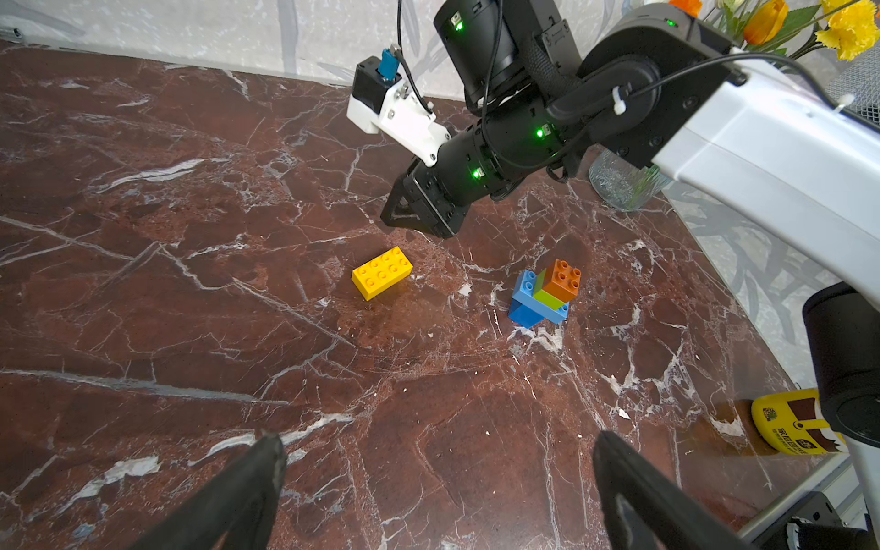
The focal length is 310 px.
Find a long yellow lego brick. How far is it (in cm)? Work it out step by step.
Position in the image: (382, 278)
Endpoints: (357, 288), (405, 257)
Span in the image = sqrt((405 - 357)^2 + (288 - 257)^2) = 57 px
Real span: about 6.6 cm
Distance from the camera = focal length * real span / span in the image = 310 * 6.6 / 57 = 35.9 cm
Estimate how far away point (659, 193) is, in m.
0.689
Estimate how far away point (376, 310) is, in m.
0.350
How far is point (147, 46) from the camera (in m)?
0.427
